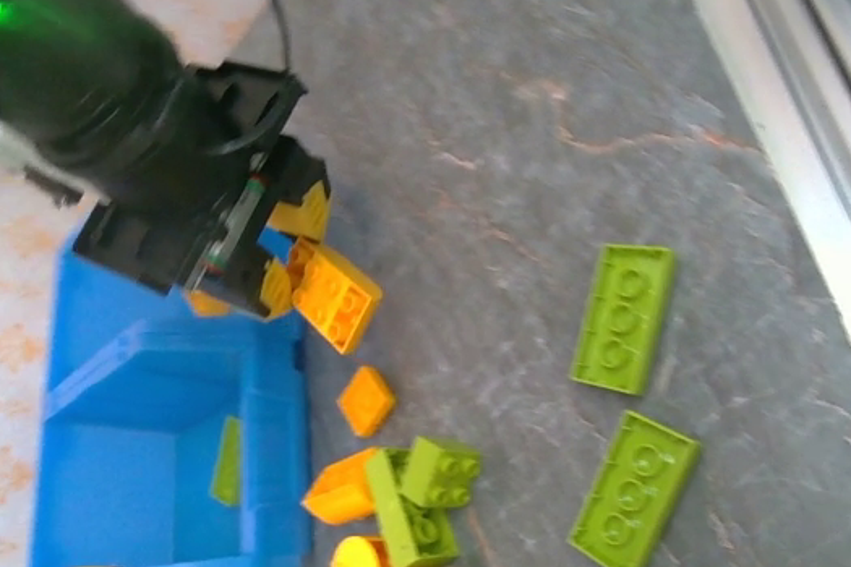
- How wide does the green brick @ (647,465) measure?
- around 3.3 cm
- Estimate the actual length of the green brick @ (647,465).
- around 6.3 cm
